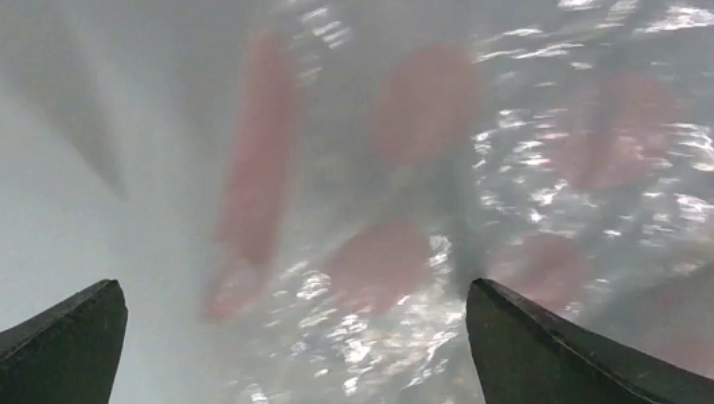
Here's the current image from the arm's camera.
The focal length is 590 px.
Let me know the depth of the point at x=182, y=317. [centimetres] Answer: about 17.3 centimeters
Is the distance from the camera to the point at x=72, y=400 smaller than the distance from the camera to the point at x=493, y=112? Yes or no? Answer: yes
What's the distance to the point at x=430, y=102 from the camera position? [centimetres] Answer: about 13.9 centimeters
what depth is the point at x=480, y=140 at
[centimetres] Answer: about 14.0 centimeters
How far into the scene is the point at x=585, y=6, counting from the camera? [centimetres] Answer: about 12.7 centimeters
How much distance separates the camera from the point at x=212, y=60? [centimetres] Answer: about 14.4 centimeters
